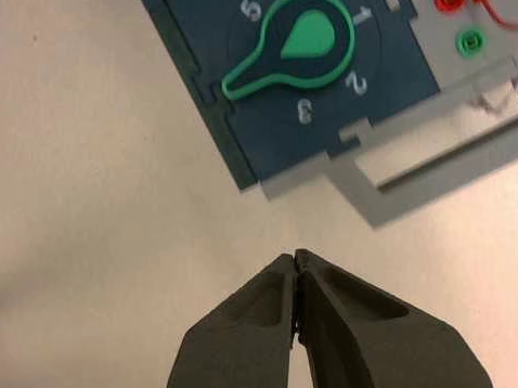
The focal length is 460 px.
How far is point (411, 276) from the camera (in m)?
0.325
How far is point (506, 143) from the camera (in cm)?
22.6
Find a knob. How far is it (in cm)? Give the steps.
Pixel: (295, 40)
Opposite edges: (259, 32), (334, 80)
Apparent size = sqrt((334 - 259)**2 + (80 - 32)**2) = 89 px
Physical size ~ 3.9 cm
Depth = focal length * physical size / apparent size = 460 * 3.9 / 89 = 20.2 cm
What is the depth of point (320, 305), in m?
0.106
